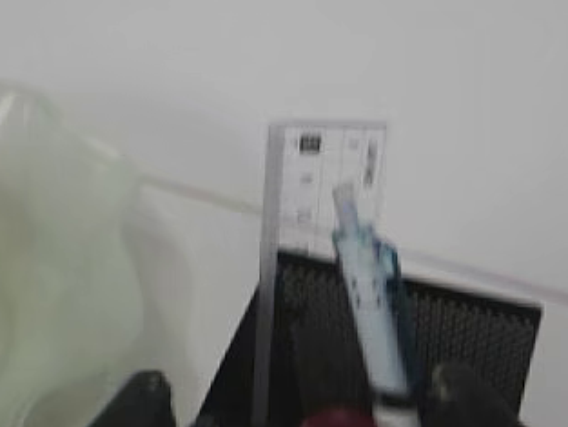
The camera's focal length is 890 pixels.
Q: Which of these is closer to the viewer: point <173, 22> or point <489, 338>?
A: point <489, 338>
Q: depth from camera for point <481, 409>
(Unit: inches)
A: 4
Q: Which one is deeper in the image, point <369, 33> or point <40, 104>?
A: point <369, 33>
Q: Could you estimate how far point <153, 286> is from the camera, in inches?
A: 15
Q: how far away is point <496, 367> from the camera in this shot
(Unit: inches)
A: 9
